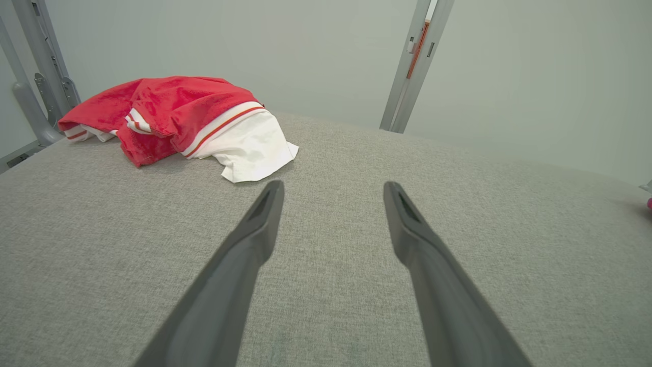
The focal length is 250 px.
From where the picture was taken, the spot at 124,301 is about 6in away.
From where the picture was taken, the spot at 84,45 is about 27in away.
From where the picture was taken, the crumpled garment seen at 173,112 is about 10in away.
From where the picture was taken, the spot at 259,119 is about 12in away.
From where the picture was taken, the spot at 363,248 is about 9in away.
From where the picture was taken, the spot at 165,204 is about 9in away.
